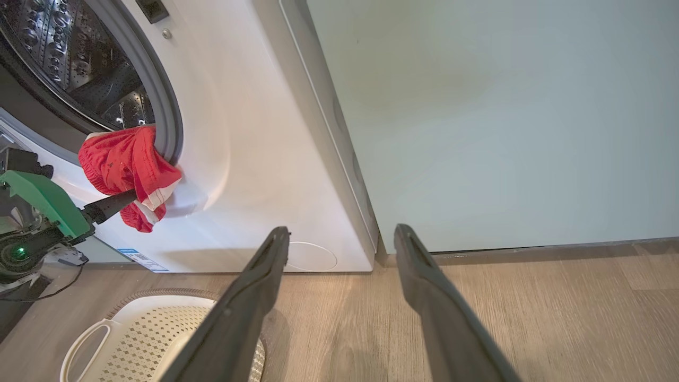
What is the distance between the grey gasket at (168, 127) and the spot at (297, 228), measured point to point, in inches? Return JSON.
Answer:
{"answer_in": 8.6}
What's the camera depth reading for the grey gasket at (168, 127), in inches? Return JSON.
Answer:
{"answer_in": 12.0}
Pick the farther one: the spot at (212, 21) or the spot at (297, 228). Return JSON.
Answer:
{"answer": "spot at (297, 228)"}
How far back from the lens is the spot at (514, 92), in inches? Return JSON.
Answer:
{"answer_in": 8.3}
